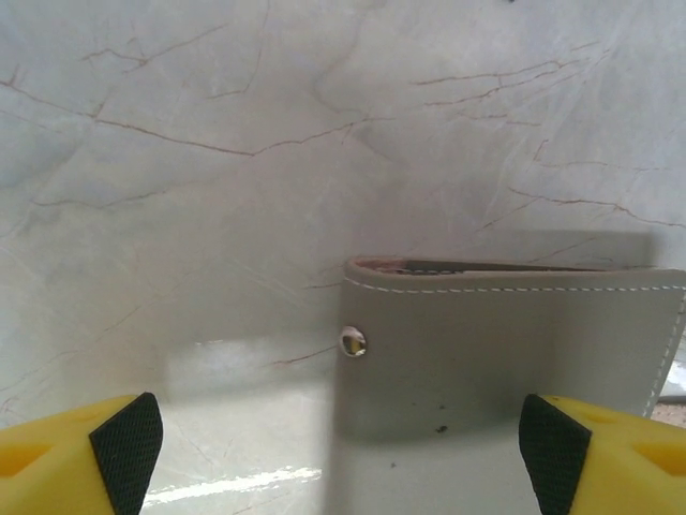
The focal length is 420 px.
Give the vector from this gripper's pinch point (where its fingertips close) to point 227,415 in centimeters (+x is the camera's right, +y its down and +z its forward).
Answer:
(-2.8, 0.4, 1.3)

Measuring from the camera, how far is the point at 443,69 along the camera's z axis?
8.5 centimetres

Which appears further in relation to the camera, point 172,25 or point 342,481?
point 342,481

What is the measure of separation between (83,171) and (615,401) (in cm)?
13.0

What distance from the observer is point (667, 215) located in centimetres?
10.1

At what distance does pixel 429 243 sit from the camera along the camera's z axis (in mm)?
97

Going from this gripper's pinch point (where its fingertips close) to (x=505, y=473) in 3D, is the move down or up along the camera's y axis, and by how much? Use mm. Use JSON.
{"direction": "down", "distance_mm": 18}

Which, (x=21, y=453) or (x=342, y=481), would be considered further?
(x=342, y=481)

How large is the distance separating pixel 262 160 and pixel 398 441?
6.9 cm

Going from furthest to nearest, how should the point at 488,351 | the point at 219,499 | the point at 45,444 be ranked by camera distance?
the point at 219,499 > the point at 488,351 > the point at 45,444

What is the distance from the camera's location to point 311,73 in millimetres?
82

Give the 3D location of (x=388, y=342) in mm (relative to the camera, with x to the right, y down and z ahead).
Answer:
(11, 17, 87)

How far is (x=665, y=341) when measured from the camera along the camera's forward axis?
3.85 inches

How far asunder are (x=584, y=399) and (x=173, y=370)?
9.8 centimetres

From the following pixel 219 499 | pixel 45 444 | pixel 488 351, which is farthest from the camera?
pixel 219 499

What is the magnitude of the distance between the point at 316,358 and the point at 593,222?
0.243 feet

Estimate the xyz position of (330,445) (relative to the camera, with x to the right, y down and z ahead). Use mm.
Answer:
(-2, 49, 110)

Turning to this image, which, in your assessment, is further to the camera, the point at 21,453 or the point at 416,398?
the point at 416,398

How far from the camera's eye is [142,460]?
8.5 cm

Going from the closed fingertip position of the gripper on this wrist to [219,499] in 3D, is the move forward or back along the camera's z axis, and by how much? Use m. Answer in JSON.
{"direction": "forward", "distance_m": 0.021}

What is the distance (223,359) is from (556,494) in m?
0.075

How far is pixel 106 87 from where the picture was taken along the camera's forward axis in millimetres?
79

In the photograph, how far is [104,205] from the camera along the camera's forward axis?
0.086m

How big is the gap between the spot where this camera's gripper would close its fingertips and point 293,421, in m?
0.021

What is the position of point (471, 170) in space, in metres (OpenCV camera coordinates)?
(0.029, -0.019, 0.092)

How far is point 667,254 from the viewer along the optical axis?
0.345 ft

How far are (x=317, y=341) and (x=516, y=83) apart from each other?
72 millimetres
